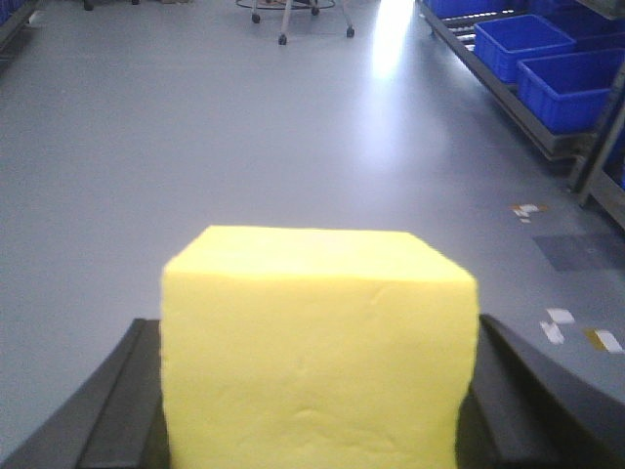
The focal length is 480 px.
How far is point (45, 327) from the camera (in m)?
1.325
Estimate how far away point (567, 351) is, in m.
1.345
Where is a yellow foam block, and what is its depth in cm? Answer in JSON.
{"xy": [317, 351], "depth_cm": 8.6}
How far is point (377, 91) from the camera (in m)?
2.605
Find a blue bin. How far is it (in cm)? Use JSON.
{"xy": [525, 34], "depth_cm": 241.2}
